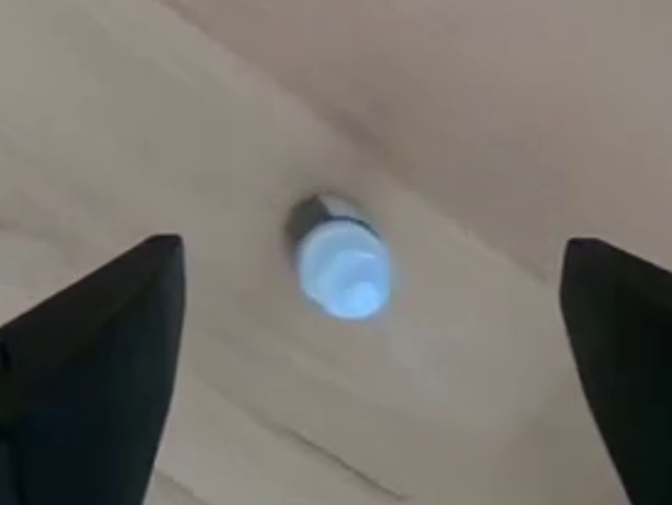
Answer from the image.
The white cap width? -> 19 mm.
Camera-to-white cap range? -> 156 mm.
